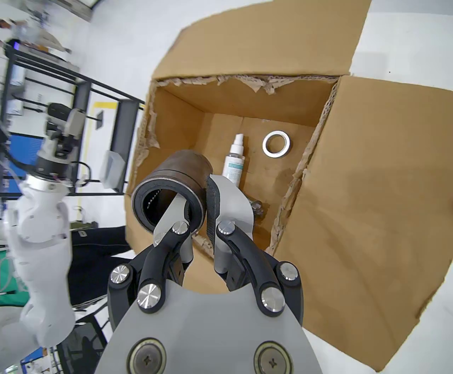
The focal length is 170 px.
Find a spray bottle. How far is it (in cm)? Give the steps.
Position in the image: (233, 165)
Endpoints: (225, 157), (243, 161)
Size in the image = sqrt((243 - 225)^2 + (161 - 157)^2) = 18 px
True size ≈ 3.8 cm
Distance = focal length * true size / size in the image = 170 * 3.8 / 18 = 35.9 cm
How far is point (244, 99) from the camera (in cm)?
26.6
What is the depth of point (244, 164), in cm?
36.7
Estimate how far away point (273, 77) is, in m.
0.180
